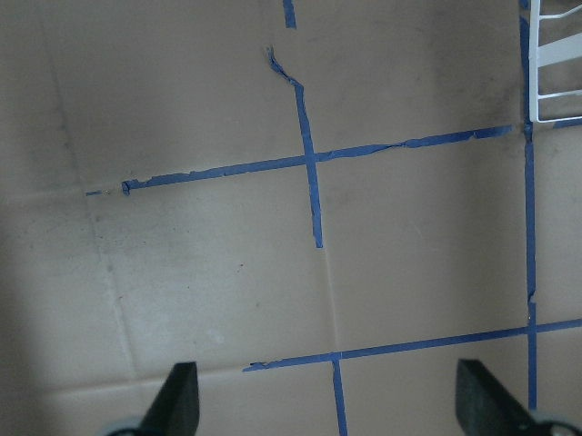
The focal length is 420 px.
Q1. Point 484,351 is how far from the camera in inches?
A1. 20.1

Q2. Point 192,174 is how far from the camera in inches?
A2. 18.1

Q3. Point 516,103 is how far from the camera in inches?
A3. 17.7

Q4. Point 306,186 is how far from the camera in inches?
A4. 18.3

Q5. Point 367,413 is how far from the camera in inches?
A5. 20.7

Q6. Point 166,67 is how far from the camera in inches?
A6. 17.2

